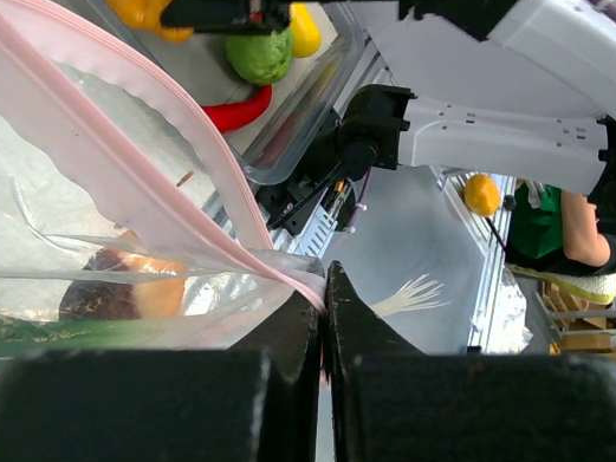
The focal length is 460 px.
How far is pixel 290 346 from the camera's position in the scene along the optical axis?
0.083m

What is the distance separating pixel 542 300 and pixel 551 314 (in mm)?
175

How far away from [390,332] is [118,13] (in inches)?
16.07

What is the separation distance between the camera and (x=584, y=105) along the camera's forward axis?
2.284 feet

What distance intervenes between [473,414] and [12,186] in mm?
374

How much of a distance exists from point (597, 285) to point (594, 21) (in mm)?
1459

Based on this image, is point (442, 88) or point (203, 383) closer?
point (203, 383)

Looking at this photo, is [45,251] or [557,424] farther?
[45,251]

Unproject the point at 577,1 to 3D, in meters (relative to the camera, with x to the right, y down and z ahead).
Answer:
(0.201, -0.171, 0.327)

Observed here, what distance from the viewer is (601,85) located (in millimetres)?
359

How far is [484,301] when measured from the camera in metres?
0.904

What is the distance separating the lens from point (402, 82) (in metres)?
0.792

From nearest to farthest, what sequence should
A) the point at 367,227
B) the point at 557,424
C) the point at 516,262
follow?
the point at 557,424 < the point at 367,227 < the point at 516,262

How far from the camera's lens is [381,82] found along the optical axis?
75.5cm

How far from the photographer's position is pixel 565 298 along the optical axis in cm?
360.4

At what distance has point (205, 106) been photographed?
1.495 ft

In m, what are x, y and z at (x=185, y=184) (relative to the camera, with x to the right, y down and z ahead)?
(-0.116, -0.044, 0.443)

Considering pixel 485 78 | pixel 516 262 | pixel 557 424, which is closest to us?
pixel 557 424

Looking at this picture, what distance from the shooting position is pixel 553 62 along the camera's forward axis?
1.172 ft

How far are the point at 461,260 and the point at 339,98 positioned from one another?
15.83 inches

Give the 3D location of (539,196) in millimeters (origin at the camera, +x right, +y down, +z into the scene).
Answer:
(673, -100, 1303)

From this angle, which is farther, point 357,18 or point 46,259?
point 357,18

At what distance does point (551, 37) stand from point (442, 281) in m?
0.512
